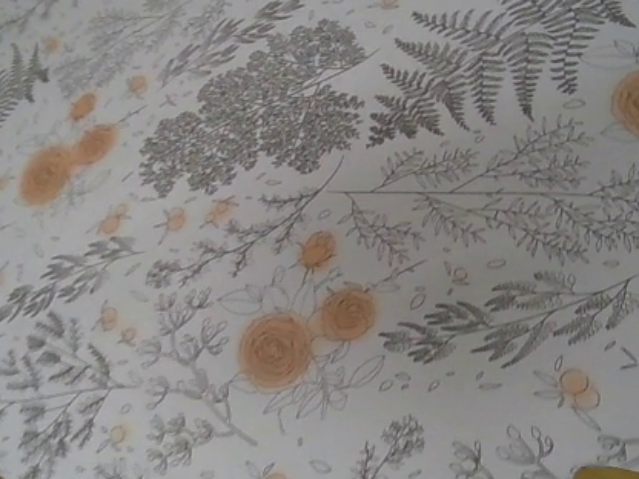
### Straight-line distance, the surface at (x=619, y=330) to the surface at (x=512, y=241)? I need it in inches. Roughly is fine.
About 2 inches

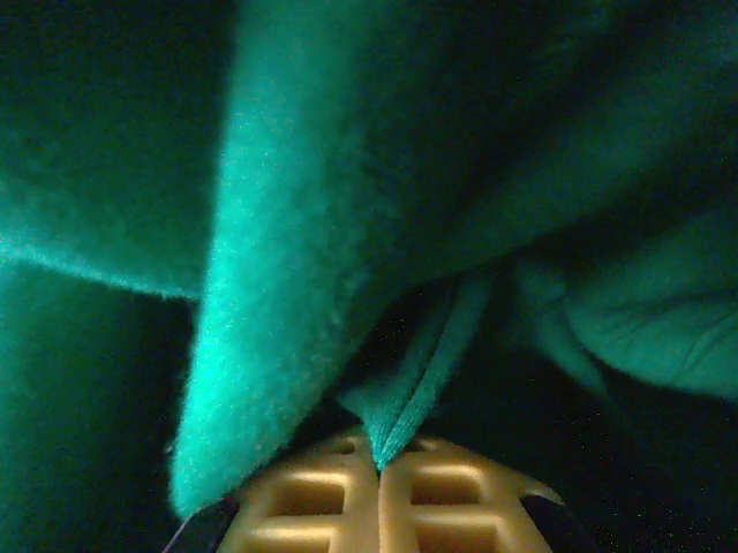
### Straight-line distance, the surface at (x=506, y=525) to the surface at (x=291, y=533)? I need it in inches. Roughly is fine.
About 1 inch

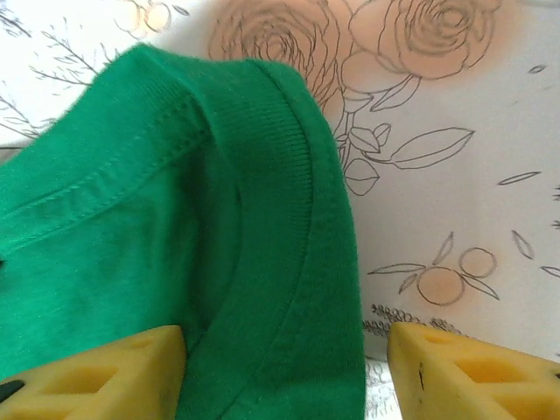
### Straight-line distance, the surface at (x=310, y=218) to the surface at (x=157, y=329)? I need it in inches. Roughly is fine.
About 2 inches

